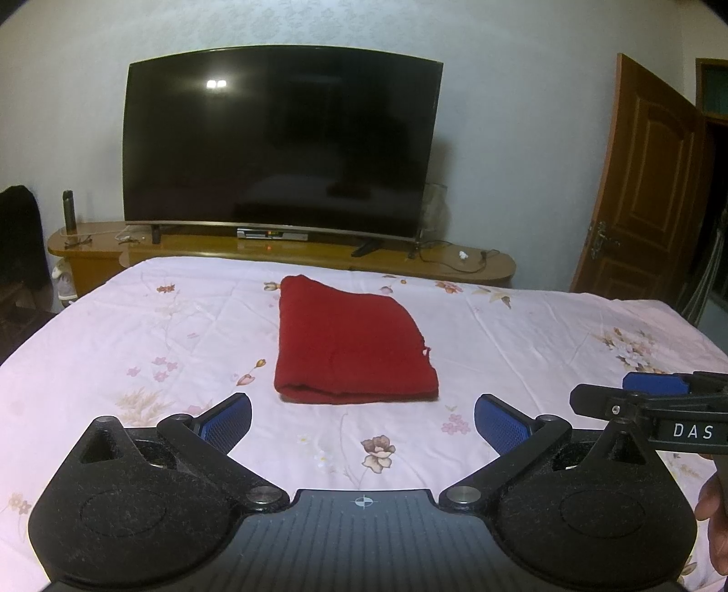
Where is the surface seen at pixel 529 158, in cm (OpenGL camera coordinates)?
(76.3, 72.7, -132.4)

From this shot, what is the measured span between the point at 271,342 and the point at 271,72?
96.6 cm

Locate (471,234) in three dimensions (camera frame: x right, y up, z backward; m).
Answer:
(0.497, 0.377, -1.509)

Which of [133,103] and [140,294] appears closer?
[140,294]

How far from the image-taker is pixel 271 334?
1.772 feet

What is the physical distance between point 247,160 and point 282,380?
0.961m

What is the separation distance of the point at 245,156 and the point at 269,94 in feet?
0.783

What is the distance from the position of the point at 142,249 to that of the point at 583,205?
200.3 cm

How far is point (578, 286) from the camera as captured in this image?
59.73 inches

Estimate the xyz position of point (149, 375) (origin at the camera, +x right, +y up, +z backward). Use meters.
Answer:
(-0.295, -0.082, -0.398)

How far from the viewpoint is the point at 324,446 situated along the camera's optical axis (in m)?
0.363

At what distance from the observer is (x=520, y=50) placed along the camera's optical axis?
1059mm

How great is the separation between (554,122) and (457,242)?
2.592 feet

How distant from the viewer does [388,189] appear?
3.773 ft

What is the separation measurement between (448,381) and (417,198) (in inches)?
33.49

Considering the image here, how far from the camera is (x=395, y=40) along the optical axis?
3.507ft

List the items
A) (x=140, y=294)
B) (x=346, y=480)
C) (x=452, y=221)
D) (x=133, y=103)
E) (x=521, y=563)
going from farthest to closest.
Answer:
(x=452, y=221)
(x=133, y=103)
(x=140, y=294)
(x=346, y=480)
(x=521, y=563)

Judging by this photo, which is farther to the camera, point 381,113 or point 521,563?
point 381,113

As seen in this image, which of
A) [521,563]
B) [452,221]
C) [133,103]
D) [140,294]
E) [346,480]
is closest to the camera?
[521,563]

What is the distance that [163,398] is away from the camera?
369mm

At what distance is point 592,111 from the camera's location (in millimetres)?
1170

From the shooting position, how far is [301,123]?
101.7cm

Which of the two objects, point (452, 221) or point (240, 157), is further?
point (452, 221)
